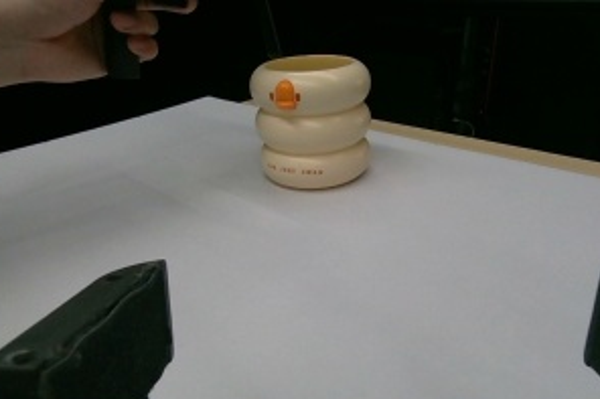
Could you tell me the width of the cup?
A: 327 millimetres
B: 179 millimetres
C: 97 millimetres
C
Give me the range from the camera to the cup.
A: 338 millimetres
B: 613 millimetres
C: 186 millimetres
A
